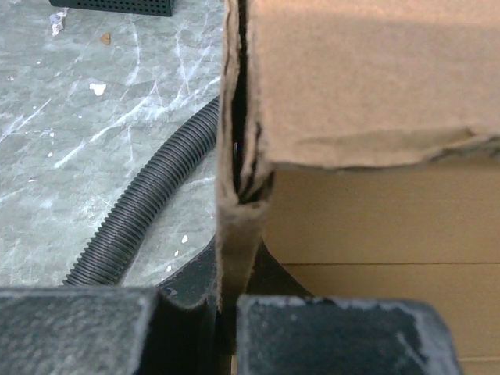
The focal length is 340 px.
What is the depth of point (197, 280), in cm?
8.3
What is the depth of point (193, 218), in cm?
22.4
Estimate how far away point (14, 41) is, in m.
0.262
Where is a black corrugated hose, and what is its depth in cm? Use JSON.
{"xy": [102, 263], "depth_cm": 19.0}
